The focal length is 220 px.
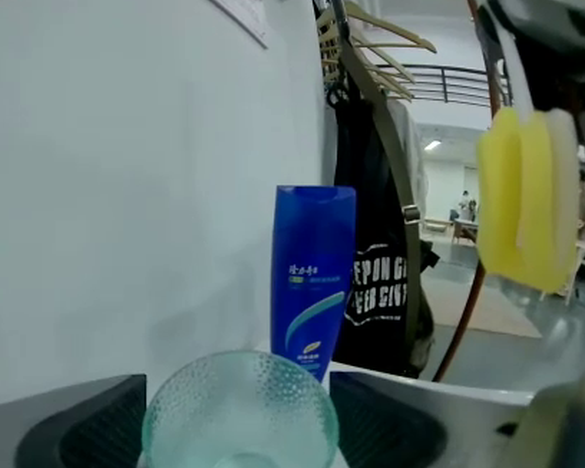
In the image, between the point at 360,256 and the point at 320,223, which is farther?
the point at 360,256

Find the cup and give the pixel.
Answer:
[238, 437]

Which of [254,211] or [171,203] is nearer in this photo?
[171,203]

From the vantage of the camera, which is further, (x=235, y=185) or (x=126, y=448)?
(x=235, y=185)

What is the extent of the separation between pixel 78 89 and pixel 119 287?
0.351 ft

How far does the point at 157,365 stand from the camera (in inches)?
4.19

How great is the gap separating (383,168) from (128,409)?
1.331 ft

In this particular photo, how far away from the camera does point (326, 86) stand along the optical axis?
0.376m

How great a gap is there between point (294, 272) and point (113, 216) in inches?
4.38

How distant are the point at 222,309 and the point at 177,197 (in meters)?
0.105

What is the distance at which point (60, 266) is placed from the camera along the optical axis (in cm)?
6.0

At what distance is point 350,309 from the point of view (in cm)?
35.0

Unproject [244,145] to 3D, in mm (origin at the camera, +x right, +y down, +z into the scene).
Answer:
(-44, -88, 203)

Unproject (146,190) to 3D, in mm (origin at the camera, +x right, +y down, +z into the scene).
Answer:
(-83, -28, 107)

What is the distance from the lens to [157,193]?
0.114 m

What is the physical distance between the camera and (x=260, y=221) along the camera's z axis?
0.233m

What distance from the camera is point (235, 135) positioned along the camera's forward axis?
19.0 cm

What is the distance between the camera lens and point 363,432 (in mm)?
64
